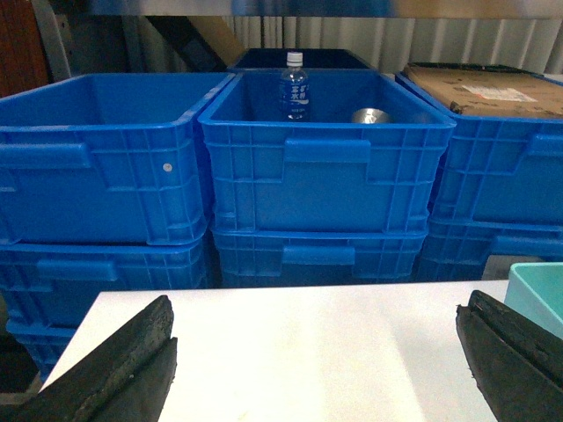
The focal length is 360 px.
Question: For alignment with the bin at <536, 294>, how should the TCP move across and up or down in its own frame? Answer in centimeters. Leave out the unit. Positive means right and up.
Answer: +21.7, -15.3

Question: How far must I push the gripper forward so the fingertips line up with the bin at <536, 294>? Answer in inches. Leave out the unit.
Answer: 6.5

